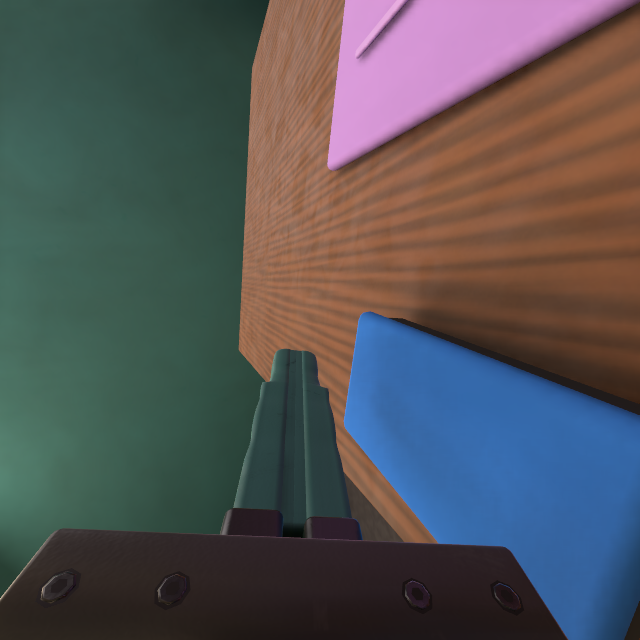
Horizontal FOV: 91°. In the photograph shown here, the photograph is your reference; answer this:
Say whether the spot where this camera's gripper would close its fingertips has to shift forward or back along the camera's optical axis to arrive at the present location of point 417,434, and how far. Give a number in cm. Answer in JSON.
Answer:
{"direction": "back", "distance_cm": 3.8}

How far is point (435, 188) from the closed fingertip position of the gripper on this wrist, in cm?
12.4

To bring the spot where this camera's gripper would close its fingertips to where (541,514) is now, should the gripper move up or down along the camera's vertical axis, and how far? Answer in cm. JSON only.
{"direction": "down", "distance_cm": 2.8}

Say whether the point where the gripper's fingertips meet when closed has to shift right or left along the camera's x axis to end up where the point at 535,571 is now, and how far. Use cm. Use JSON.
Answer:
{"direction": "right", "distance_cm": 7.2}

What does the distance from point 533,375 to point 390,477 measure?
83mm

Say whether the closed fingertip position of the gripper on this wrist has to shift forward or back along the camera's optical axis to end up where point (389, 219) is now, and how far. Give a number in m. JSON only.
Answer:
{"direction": "forward", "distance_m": 0.046}

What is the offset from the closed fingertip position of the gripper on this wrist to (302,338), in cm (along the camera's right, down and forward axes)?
(-0.7, -0.2, 20.2)

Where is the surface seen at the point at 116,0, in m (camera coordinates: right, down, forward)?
(-0.880, -1.382, 1.343)

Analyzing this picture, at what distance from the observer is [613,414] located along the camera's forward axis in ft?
0.235

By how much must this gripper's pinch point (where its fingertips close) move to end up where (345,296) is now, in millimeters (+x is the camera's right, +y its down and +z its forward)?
(36, -44, 102)

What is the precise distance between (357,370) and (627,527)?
0.119 metres

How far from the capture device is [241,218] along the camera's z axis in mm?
1602

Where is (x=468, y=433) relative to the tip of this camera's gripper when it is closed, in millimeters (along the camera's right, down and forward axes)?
(64, 15, -61)

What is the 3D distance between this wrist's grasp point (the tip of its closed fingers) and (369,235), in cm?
12.3

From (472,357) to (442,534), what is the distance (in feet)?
0.218

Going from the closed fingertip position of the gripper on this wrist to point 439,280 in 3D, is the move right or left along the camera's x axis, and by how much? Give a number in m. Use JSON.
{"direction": "right", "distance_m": 0.078}

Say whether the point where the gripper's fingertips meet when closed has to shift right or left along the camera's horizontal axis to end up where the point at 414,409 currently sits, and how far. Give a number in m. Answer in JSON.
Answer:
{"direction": "right", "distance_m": 0.054}

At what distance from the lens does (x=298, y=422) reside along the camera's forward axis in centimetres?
10.4

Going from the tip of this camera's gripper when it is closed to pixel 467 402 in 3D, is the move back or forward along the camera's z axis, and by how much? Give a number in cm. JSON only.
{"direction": "back", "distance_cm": 6.0}

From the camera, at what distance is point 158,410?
1517 millimetres
